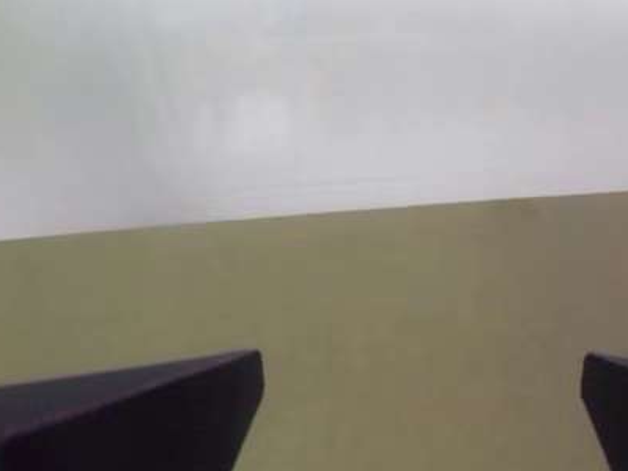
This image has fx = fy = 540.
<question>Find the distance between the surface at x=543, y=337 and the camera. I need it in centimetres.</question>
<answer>The surface at x=543, y=337 sits about 40.5 cm away.</answer>
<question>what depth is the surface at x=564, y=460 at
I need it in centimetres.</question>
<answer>I'd estimate 35.3 cm.</answer>
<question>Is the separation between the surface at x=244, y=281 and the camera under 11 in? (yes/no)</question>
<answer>no</answer>
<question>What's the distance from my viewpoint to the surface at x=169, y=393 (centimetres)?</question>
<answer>That's 7.7 cm.</answer>
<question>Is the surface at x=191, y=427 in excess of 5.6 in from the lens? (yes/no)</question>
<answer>no</answer>
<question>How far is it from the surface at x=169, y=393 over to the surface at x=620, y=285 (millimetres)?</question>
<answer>Looks like 453 mm.</answer>
